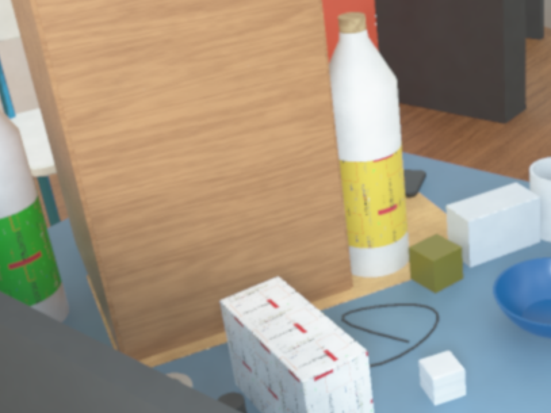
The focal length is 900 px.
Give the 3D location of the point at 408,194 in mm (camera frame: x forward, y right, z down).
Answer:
(1245, 185, -17)

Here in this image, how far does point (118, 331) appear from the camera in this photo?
98.0 cm

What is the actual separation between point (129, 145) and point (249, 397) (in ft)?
0.908

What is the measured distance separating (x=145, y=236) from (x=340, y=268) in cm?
23.6

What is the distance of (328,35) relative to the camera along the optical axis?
277.6cm

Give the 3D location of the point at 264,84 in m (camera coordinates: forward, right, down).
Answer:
(0.922, -0.011, -0.125)

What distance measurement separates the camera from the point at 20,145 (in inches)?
39.66

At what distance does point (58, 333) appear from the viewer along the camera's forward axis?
53.2cm

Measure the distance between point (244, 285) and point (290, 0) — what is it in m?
0.318

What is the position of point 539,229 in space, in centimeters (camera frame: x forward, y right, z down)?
(108.8, 32.7, 2.9)

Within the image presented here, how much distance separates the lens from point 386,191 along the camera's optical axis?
3.387 ft

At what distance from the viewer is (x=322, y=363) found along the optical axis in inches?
30.64

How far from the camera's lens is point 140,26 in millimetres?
855

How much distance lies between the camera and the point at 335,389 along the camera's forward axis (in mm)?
782

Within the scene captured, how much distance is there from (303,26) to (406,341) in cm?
35.0

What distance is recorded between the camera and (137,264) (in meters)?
0.953

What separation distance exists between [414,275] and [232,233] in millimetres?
230
